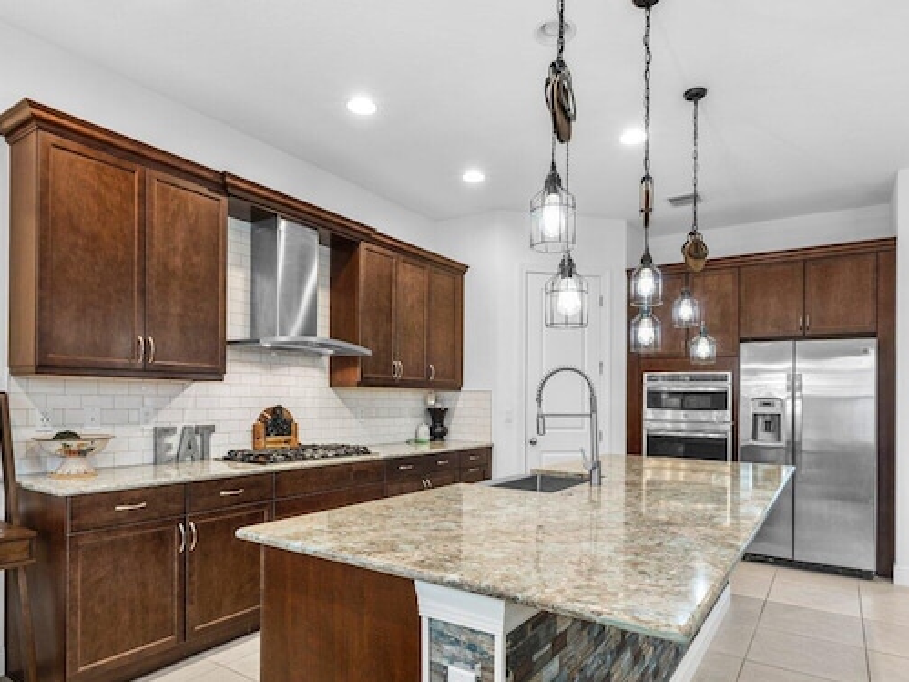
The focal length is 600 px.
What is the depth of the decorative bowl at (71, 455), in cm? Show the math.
Edges: (31, 438), (111, 438)
Physical span ≈ 36.1 cm
Span in pixels = 111 - 31 = 80 px
Depth = focal length × physical span / span in pixels = 600 × 36.1 / 80 = 270.8 cm
